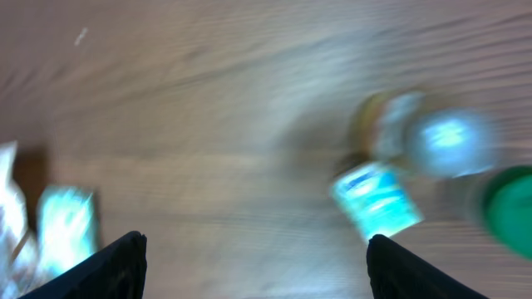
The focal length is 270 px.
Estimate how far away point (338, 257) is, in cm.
30.3
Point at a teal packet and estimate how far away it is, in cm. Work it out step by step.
Location: (368, 193)
Edge pixels: (352, 170), (395, 233)
Span in pixels = √((395 − 352)² + (233 − 170)²) = 76 px
Actual span ≈ 7.5 cm
Distance from the camera = focal length × actual span / span in pixels = 270 × 7.5 / 76 = 26.6 cm
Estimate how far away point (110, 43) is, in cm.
32.3
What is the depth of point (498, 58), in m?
0.25
